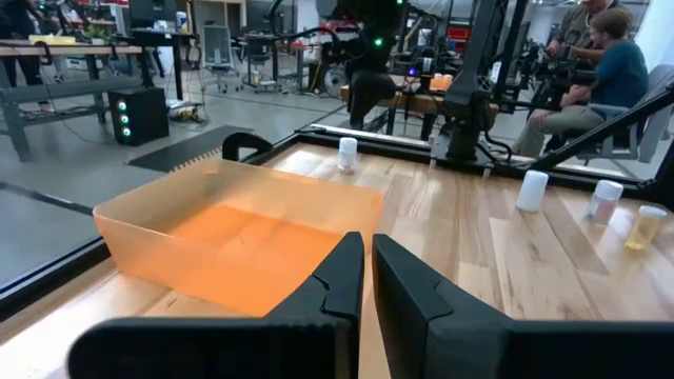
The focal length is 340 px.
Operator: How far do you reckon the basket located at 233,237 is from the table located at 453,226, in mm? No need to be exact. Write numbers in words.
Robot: three hundred two millimetres
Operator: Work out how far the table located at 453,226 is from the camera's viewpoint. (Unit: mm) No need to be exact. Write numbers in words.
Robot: four hundred eighty-eight millimetres
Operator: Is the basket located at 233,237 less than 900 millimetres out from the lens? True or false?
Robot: true
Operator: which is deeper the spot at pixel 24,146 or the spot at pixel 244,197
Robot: the spot at pixel 24,146
